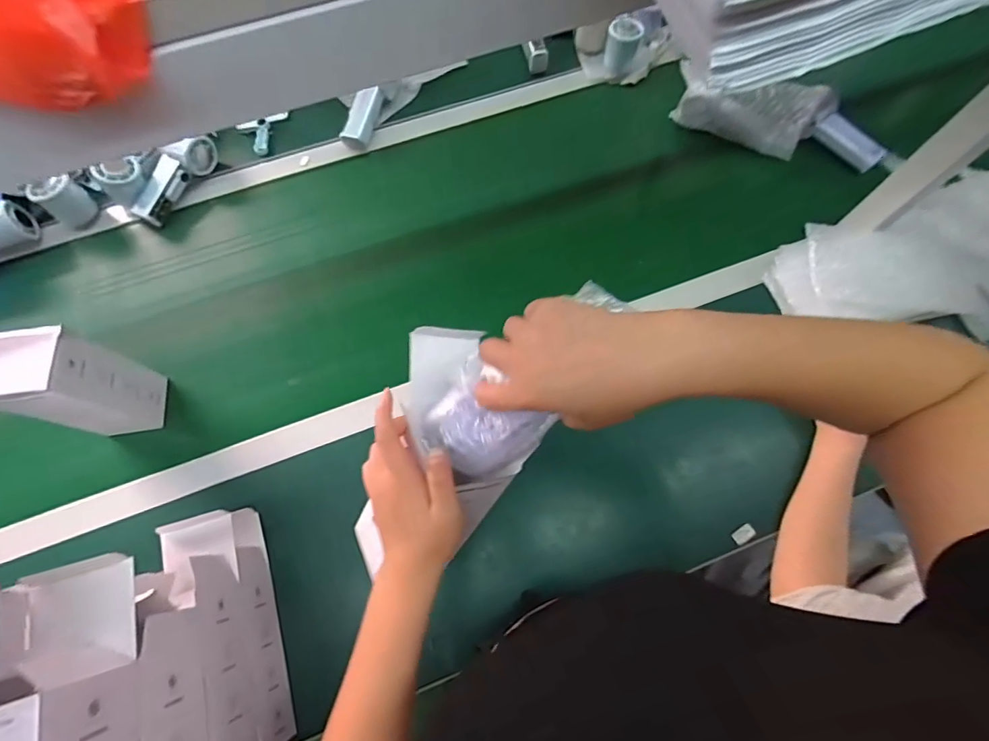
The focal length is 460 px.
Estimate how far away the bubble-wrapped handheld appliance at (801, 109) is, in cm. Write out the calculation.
Endpoints: (670, 118), (904, 160)
Physical size ≈ 37.0 cm
Size in the image = sqrt((904 - 670)^2 + (160 - 118)^2) = 238 px
Distance from the camera = focal length * physical size / size in the image = 460 * 37.0 / 238 = 71.5 cm
